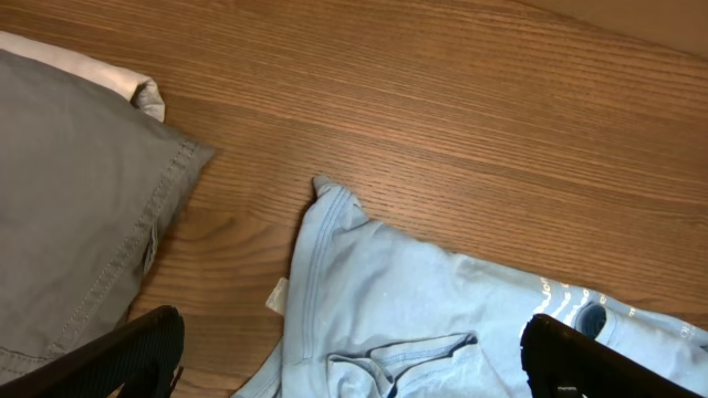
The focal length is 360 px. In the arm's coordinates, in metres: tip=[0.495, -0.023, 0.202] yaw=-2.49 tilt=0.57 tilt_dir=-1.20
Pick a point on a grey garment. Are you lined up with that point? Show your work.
Grey garment: pixel (100, 166)
Spot straight below the gripper: (311, 264)
Offset right in the picture ≈ -0.132 m
Offset up in the picture ≈ 0.064 m
Picture right, in the arm's axes = (cos(yaw), sin(yaw)) = (cos(-2.49), sin(-2.49)) = (-0.795, -0.606)
Picture up, in the arm's axes = (-sin(yaw), cos(yaw)) = (0.606, -0.795)
Move = offset right × picture right + offset up × picture up = -0.132 × (-0.795, -0.606) + 0.064 × (0.606, -0.795) = (0.144, 0.029) m
Target = tip + move = (0.495, -0.023) + (0.144, 0.029) = (0.639, 0.006) m
Length of the move = √(0.144² + 0.029²) = 0.147 m
Lined up (within 0.02 m)? 0.147 ≥ 0.02, so no
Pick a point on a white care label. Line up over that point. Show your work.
White care label: pixel (277, 302)
Spot straight below the gripper: (311, 264)
Offset right in the picture ≈ -0.026 m
Offset up in the picture ≈ -0.031 m
Picture right, in the arm's axes = (cos(yaw), sin(yaw)) = (cos(-2.49), sin(-2.49)) = (-0.795, -0.606)
Picture up, in the arm's axes = (-sin(yaw), cos(yaw)) = (0.606, -0.795)
Move = offset right × picture right + offset up × picture up = -0.026 × (-0.795, -0.606) + (-0.031) × (0.606, -0.795) = (0.002, 0.040) m
Target = tip + move = (0.495, -0.023) + (0.002, 0.040) = (0.497, 0.017) m
Length of the move = √(0.002² + 0.040²) = 0.040 m
Already lined up (within 0.02 m)? 0.040 ≥ 0.02, so no
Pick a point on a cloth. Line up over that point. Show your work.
Cloth: pixel (409, 314)
Spot straight below the gripper: (311, 264)
Offset right in the picture ≈ 0.080 m
Offset up in the picture ≈ -0.041 m
Picture right, in the arm's axes = (cos(yaw), sin(yaw)) = (cos(-2.49), sin(-2.49)) = (-0.795, -0.606)
Picture up, in the arm's axes = (-sin(yaw), cos(yaw)) = (0.606, -0.795)
Move = offset right × picture right + offset up × picture up = 0.080 × (-0.795, -0.606) + (-0.041) × (0.606, -0.795) = (-0.088, -0.016) m
Target = tip + move = (0.495, -0.023) + (-0.088, -0.016) = (0.407, -0.039) m
Length of the move = √((-0.088)² + (-0.016)²) = 0.089 m
Already lined up (within 0.02 m)? 0.089 ≥ 0.02, so no
